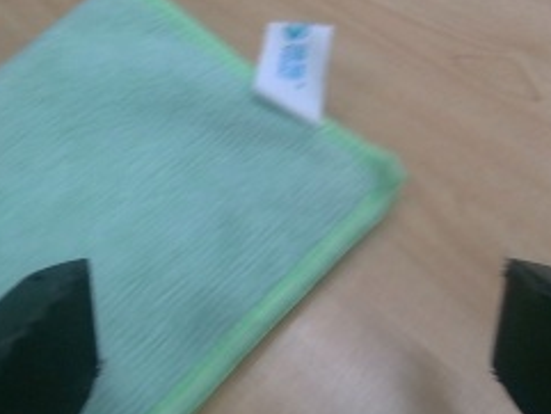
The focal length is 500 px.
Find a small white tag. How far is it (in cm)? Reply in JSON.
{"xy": [293, 60], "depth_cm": 15.1}
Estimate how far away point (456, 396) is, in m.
0.122
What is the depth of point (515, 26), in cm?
17.6
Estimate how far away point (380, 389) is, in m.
0.124
